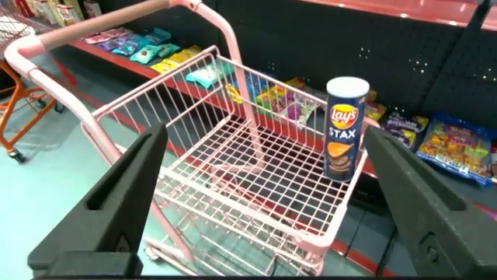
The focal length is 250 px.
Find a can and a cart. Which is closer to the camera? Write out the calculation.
Can: at (347, 89), depth ≈ 42.2 cm
Cart: at (32, 97), depth ≈ 188.8 cm
Compare the depths: 42.2 < 188.8
Closer to the camera: can
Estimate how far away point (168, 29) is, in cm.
128.8
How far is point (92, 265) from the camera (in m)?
0.060
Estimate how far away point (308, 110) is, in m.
0.820
